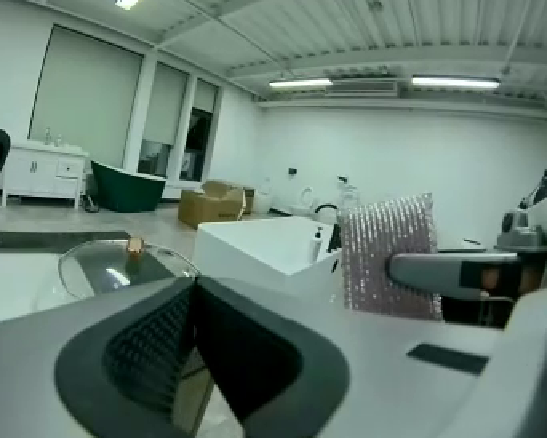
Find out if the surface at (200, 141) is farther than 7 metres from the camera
no
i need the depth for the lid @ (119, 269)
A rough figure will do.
0.5 metres
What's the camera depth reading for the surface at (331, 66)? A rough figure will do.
3.4 metres
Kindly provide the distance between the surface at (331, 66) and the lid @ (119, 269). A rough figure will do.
4.0 metres
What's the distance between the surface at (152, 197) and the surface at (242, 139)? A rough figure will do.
2.7 metres
